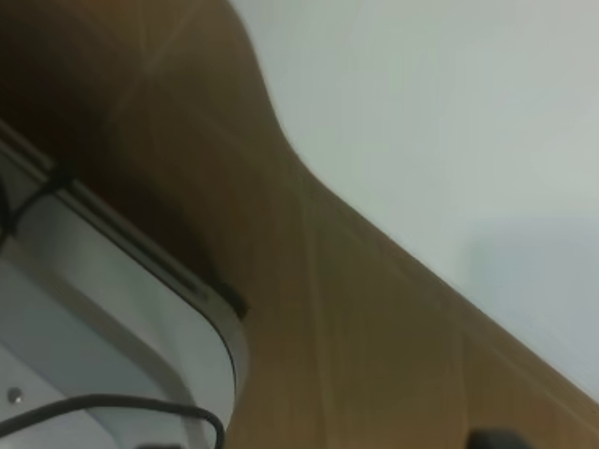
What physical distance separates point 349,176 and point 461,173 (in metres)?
0.032

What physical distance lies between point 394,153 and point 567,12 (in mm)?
61

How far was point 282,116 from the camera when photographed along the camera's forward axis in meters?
0.290

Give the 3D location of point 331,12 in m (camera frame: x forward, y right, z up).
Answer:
(0.284, 0.009, 0.061)

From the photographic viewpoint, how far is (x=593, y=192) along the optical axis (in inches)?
11.16

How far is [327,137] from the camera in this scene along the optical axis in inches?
11.36

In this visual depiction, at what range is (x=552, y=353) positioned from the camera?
0.949 ft

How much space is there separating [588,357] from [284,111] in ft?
0.371

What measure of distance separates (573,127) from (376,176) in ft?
0.187

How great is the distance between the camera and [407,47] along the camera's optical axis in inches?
11.16

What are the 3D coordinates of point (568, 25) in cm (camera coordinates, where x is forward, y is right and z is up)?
(27.9, 7.5, 5.6)

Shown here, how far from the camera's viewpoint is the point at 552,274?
288mm

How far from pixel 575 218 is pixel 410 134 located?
53 millimetres

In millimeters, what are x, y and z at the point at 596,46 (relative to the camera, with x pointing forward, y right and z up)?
(279, 83, 50)

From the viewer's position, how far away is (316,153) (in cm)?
29.0

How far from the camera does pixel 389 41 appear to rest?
283 millimetres

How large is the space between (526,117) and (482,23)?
0.029 meters

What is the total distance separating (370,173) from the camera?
28.8 cm
